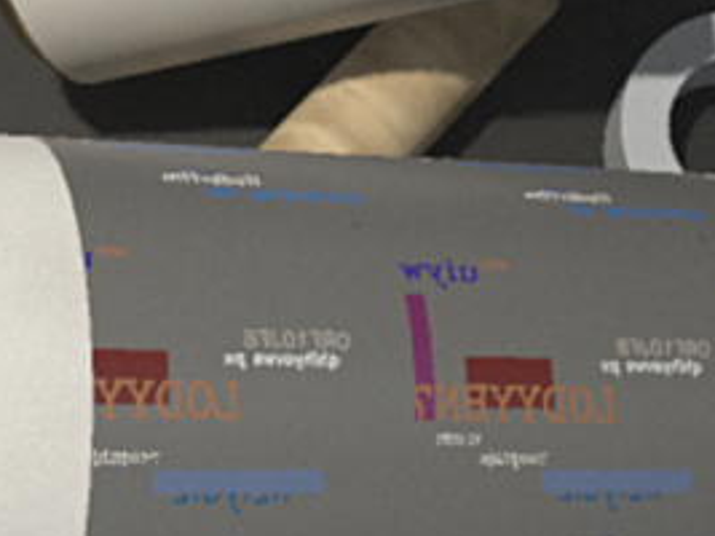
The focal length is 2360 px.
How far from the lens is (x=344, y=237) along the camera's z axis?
34.6cm

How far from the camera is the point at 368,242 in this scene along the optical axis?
0.346m

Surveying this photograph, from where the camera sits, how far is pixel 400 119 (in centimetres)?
46.6

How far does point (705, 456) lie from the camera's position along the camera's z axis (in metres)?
0.355

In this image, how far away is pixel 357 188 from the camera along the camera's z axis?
0.356 metres

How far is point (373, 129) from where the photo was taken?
46.4 centimetres
